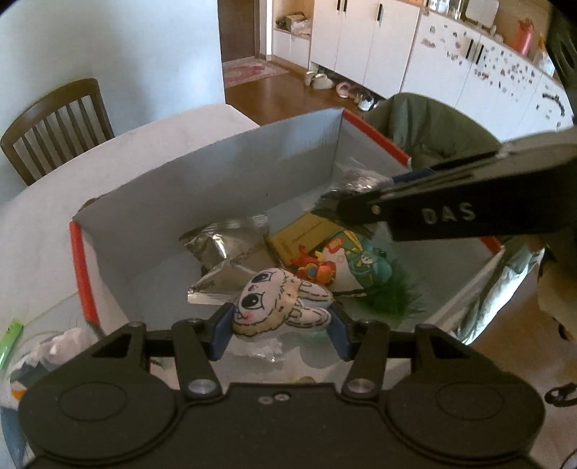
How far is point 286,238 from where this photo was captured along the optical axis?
231 mm

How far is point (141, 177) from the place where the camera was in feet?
0.577

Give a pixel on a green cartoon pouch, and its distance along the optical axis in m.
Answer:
[355, 262], 0.210 m

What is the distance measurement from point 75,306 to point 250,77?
2447 mm

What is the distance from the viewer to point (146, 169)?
347 millimetres

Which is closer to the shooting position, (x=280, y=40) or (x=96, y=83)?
(x=96, y=83)

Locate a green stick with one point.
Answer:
(11,341)

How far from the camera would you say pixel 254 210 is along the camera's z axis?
11.12 inches

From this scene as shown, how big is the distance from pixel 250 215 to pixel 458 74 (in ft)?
5.237

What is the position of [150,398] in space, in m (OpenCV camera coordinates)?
(-0.032, 0.037, 0.048)

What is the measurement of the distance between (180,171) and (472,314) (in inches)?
21.04

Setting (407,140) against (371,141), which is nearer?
(371,141)

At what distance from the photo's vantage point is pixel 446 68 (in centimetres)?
109.7

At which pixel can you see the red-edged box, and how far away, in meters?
(81, 267), 0.135 meters

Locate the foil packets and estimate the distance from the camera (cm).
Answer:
[225, 249], 19.9 cm

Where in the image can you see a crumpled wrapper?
(54, 348)

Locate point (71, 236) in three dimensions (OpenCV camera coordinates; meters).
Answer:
(-0.158, -0.003, 0.145)

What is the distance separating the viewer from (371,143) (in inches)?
9.15

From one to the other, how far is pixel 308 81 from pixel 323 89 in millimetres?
147

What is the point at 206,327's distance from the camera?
9.6 centimetres

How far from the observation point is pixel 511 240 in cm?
36.4

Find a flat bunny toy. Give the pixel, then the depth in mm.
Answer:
(280,301), 118 mm

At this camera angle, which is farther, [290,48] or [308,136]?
[290,48]
